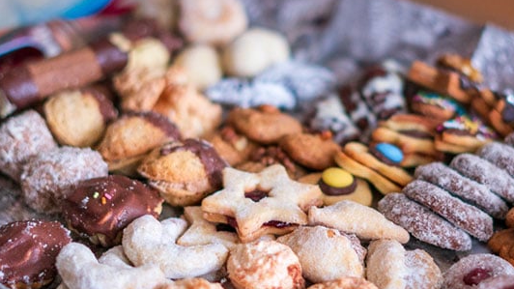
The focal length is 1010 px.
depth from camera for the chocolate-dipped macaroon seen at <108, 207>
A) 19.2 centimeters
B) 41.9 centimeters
B
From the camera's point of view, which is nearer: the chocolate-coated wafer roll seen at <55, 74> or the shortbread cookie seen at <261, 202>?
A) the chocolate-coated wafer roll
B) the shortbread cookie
B
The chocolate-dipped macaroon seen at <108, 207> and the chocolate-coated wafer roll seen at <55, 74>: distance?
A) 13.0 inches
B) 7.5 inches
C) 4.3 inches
C
